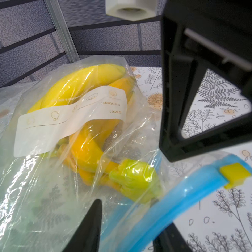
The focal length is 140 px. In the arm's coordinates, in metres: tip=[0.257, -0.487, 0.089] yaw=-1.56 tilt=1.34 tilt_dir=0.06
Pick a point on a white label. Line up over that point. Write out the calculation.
White label: pixel (70, 117)
Spot straight below the gripper: (139, 237)
Error right in the picture ≈ -0.058 m
Error up in the picture ≈ 0.086 m
Picture right, in the arm's axes = (cos(yaw), sin(yaw)) = (cos(-1.56), sin(-1.56)) = (0.011, -1.000)
Picture up, in the arm's axes = (-sin(yaw), cos(yaw)) = (1.000, 0.011)
Move = error right * picture right + error up * picture up = -0.058 * (0.011, -1.000) + 0.086 * (1.000, 0.011) = (0.085, 0.059) m
New position = tip + move = (0.257, -0.487) + (0.085, 0.059) = (0.342, -0.428) m
Distance to move = sqrt(0.085^2 + 0.059^2) = 0.103 m
Already lined up (within 0.02 m)? 0.103 >= 0.02, so no
